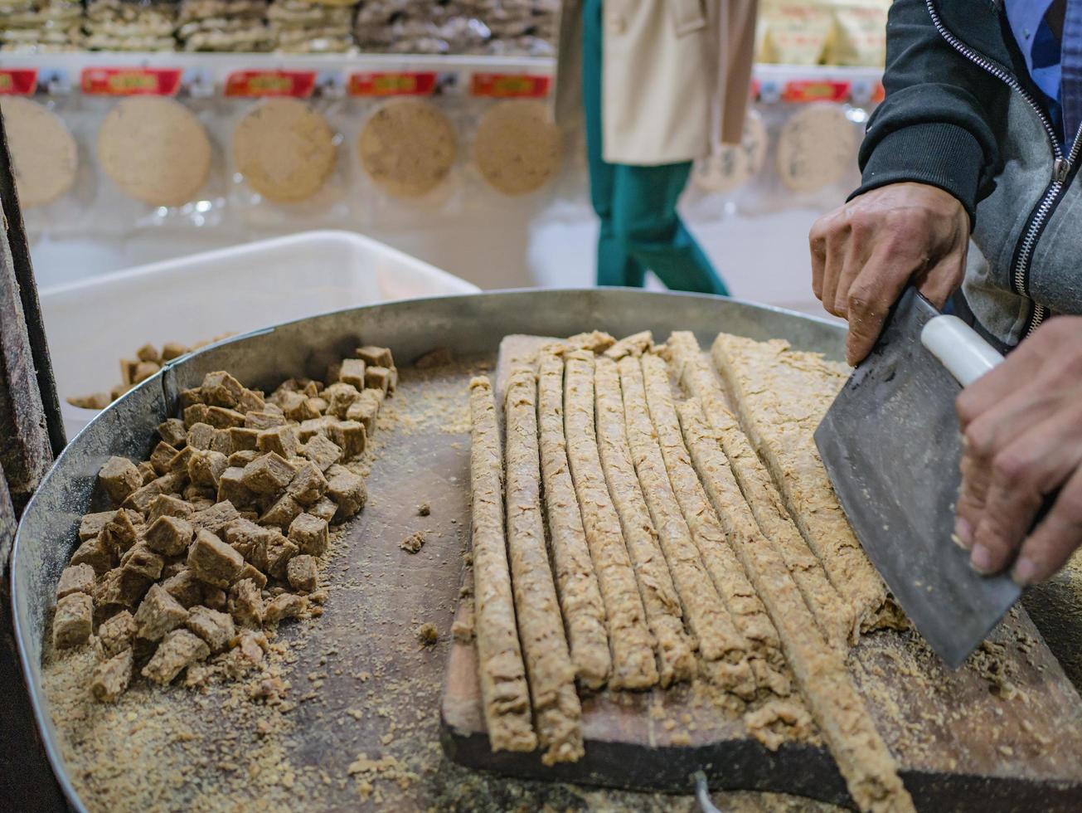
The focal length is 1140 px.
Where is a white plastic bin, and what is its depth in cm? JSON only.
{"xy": [219, 302], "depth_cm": 130.6}
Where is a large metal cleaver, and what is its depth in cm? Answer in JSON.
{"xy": [915, 473], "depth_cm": 75.1}
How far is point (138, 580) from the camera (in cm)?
77.3
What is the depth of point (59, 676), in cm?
73.7
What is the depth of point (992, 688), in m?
0.728
